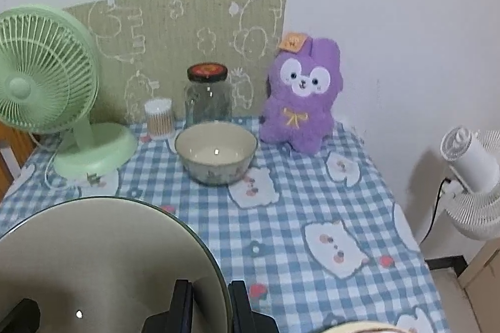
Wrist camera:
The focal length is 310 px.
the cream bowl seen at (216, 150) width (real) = 115 millimeters
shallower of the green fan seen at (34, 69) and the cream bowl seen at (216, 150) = The green fan
